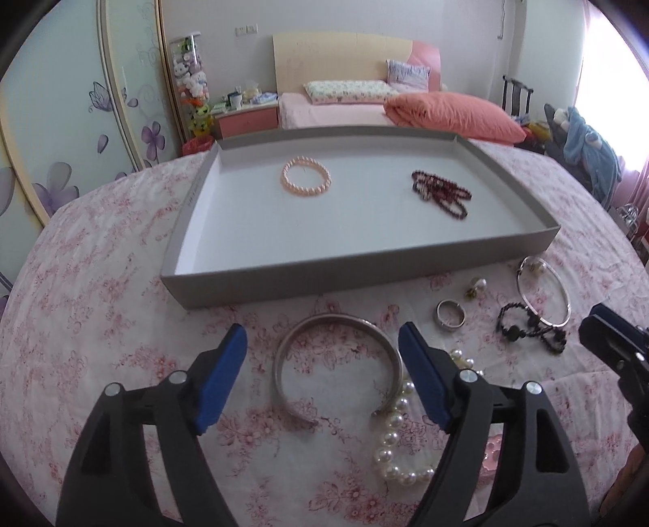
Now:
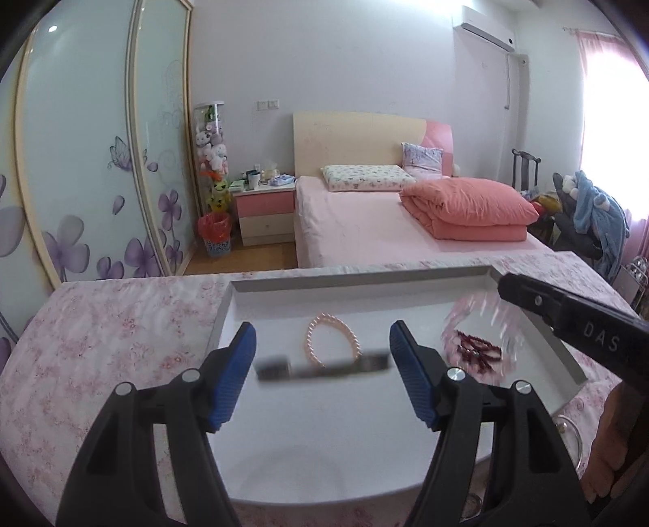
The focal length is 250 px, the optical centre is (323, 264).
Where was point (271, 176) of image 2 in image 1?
[253, 95]
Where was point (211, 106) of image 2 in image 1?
[187, 38]
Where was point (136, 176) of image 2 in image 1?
[117, 114]
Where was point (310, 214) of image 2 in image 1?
[294, 124]
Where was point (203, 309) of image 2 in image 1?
[192, 174]
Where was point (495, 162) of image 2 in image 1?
[485, 88]
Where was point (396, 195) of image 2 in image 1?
[381, 107]
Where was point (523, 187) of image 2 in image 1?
[514, 113]
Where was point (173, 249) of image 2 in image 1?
hidden
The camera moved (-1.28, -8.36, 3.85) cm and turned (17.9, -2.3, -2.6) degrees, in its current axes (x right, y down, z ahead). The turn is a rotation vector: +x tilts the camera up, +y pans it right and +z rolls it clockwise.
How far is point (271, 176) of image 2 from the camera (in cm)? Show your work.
In image 1: (253, 95)
Lens distortion: too large to triangulate
Depth ≈ 185.9 cm
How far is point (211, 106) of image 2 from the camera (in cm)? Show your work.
In image 1: (187, 38)
Lens distortion: too large to triangulate
Depth ≈ 148.0 cm
